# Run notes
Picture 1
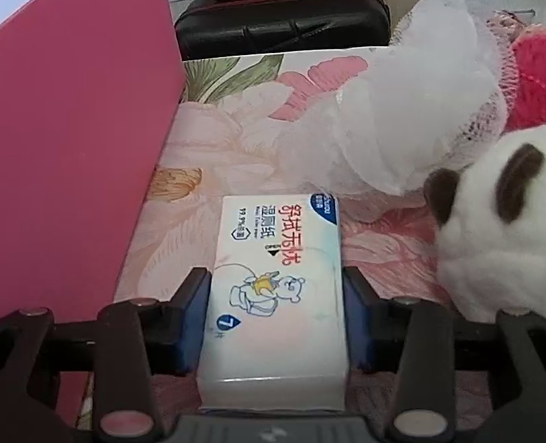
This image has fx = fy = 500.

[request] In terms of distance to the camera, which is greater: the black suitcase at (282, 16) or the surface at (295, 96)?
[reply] black suitcase at (282, 16)
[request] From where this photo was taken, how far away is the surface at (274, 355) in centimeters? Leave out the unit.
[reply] 13.0
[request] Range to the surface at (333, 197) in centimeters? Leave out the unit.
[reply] 17.2
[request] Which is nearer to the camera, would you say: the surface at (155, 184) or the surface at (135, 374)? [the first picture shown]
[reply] surface at (135, 374)
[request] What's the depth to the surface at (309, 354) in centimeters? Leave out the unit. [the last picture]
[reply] 12.9
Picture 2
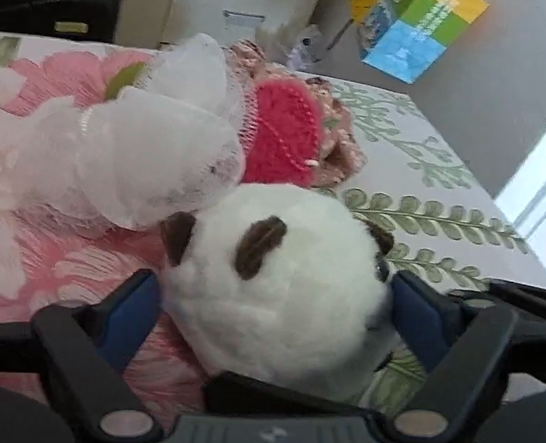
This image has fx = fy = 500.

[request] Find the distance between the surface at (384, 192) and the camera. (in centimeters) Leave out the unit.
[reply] 30.5
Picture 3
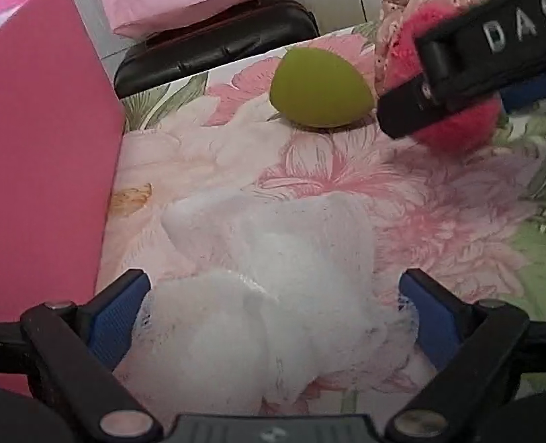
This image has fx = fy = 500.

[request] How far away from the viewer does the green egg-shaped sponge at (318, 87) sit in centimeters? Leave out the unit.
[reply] 23.9
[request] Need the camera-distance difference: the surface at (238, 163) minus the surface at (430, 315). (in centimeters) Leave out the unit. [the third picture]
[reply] 13.2
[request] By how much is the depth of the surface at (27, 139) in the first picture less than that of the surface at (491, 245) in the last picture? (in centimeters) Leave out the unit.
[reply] 4.1
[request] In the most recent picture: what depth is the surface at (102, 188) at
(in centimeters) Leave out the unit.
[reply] 25.4
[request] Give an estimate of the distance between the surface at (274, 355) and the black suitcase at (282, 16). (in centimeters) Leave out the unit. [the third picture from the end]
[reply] 69.3
